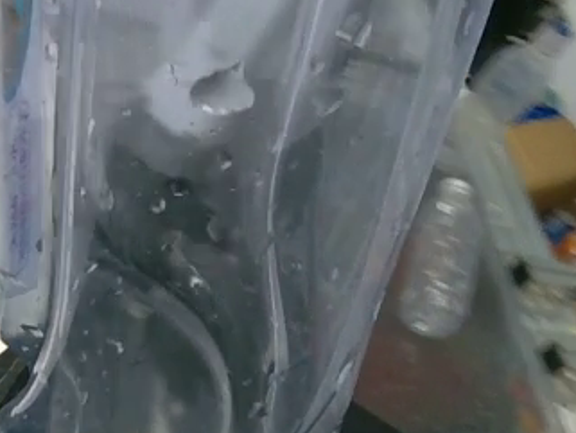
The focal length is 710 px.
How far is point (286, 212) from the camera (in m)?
0.08
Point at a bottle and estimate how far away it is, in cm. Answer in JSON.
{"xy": [438, 291], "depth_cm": 68.2}
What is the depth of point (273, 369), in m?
0.09
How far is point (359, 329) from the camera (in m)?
0.09
